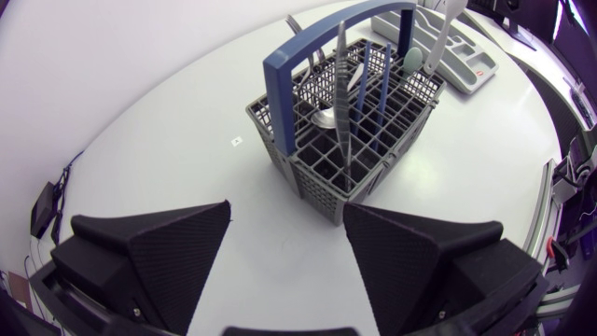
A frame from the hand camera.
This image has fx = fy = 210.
Does the camera see the spot at pixel (194, 160) from a shorter distance than the grey cutlery basket at (321, 177)?
no
Tell me the distance between the camera and the spot at pixel (198, 315).
Maybe 210 millimetres.
Tell me the distance from the viewpoint to the spot at pixel (254, 279).
236 millimetres or so.
Is the spot at pixel (443, 55) at a shallower depth than the spot at pixel (119, 124)?
yes
Verify: the spot at pixel (239, 278) has smaller depth from the camera than the spot at pixel (122, 74).
yes
How far is the spot at pixel (194, 160) to the grey cutlery basket at (321, 177)?
Around 268 millimetres, point to point.
